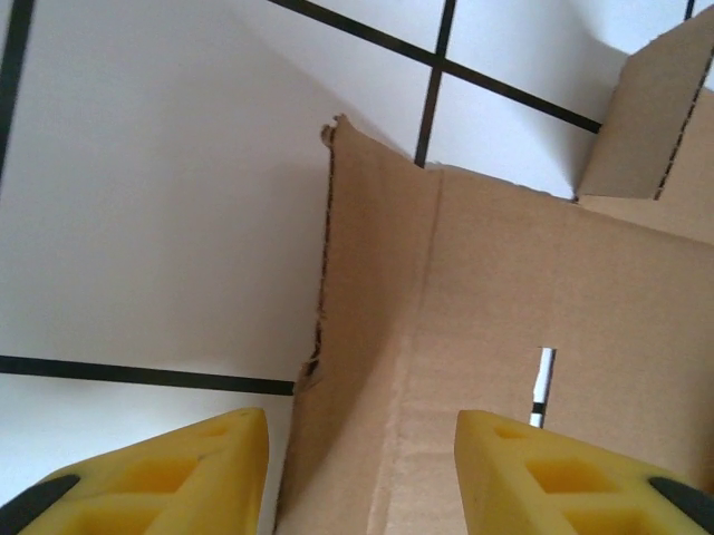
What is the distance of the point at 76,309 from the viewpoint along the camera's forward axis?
10.1 centimetres

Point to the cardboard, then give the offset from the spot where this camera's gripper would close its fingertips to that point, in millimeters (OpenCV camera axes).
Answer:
(503, 290), offset (47, -28, 50)

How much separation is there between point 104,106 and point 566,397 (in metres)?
0.167

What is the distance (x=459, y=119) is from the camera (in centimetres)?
13.3

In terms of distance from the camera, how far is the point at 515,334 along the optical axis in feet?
0.483

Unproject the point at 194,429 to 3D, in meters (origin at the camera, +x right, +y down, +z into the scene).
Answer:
(-0.029, 0.029, 0.079)

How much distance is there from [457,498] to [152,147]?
138mm

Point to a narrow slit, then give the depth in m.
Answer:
[543, 385], 0.153 m

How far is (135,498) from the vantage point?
0.194ft

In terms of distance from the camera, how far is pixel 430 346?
13.6cm

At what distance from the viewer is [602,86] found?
15.3 cm

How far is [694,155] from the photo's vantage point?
173mm

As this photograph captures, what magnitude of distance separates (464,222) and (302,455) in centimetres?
8.4

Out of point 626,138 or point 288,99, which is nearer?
point 288,99

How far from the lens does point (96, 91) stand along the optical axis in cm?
9.9

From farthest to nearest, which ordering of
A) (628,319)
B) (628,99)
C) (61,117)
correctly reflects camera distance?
(628,319) > (628,99) > (61,117)

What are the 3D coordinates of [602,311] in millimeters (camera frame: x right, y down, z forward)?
(91, 15, 161)

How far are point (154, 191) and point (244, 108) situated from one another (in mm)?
30

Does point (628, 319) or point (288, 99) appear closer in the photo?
point (288, 99)
